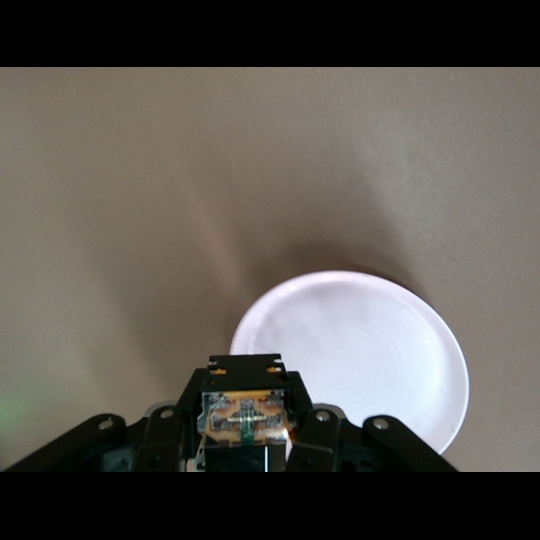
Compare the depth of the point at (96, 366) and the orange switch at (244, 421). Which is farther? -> The point at (96, 366).
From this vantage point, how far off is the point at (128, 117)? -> Approximately 277 mm.
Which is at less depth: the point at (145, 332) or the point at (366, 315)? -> The point at (366, 315).
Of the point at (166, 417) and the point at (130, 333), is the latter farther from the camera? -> Yes.
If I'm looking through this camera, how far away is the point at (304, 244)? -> Approximately 262 mm.
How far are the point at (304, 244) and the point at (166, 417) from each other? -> Approximately 177 mm.
